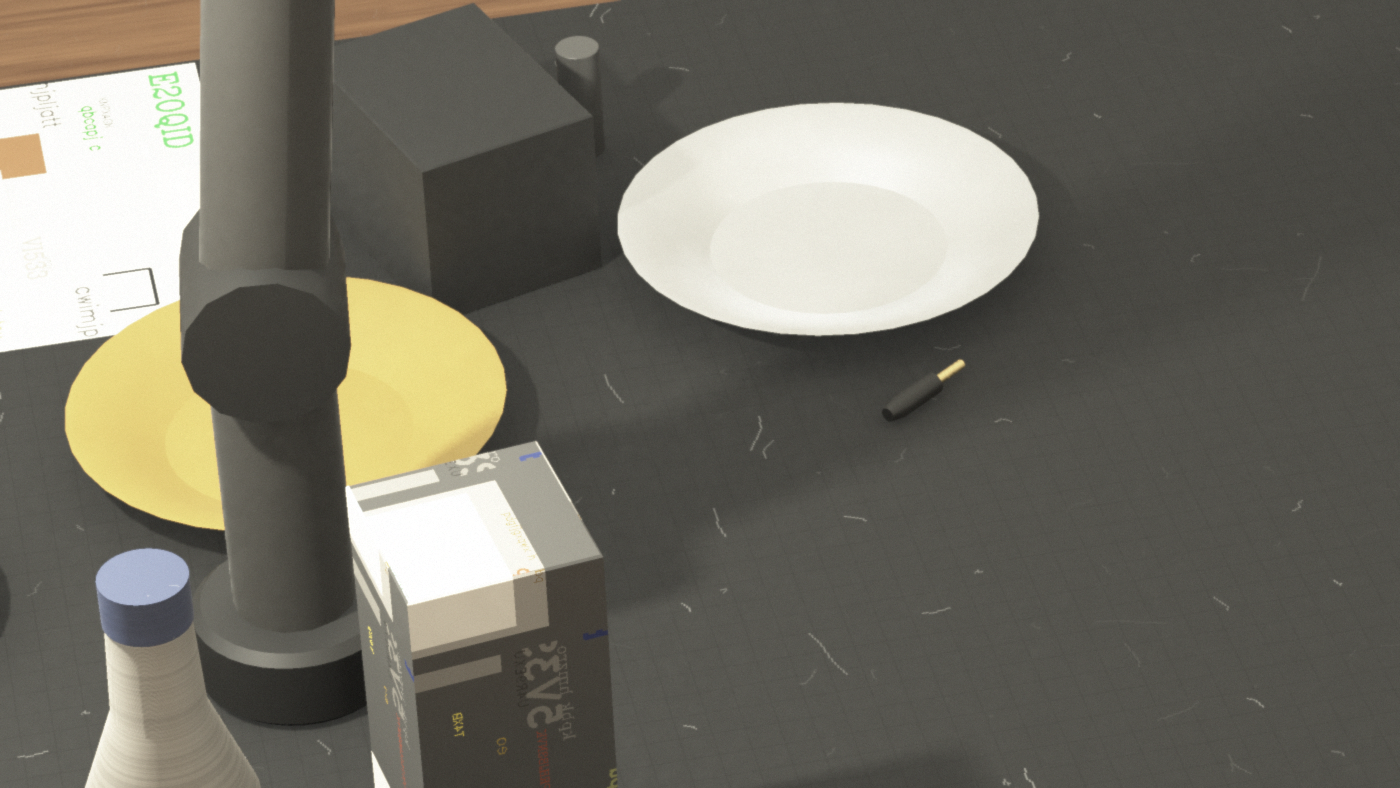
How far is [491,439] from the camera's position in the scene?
2081 millimetres

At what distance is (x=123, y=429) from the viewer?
81.77 inches

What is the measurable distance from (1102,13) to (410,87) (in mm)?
359

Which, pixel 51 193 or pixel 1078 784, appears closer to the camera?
pixel 1078 784

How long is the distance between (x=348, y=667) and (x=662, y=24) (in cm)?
51.7

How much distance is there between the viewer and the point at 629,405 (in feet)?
6.880

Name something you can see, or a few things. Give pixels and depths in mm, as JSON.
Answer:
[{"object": "plug", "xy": [919, 393], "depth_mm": 2082}, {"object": "plate", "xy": [828, 219], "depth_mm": 2197}]

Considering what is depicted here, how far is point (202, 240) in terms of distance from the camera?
6.039ft

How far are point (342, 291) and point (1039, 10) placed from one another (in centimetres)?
58.0

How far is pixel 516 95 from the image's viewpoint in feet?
7.055

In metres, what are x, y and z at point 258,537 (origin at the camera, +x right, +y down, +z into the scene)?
(-0.165, 0.054, 1.900)

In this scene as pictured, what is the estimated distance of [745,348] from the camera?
6.979ft

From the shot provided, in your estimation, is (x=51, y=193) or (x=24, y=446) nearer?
(x=24, y=446)

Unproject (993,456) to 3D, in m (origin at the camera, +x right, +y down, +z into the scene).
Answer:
(0.119, 0.025, 2.058)

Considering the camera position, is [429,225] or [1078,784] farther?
[429,225]

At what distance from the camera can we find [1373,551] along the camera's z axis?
199.7cm

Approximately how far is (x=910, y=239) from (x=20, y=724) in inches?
18.39

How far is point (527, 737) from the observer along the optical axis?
68.97 inches
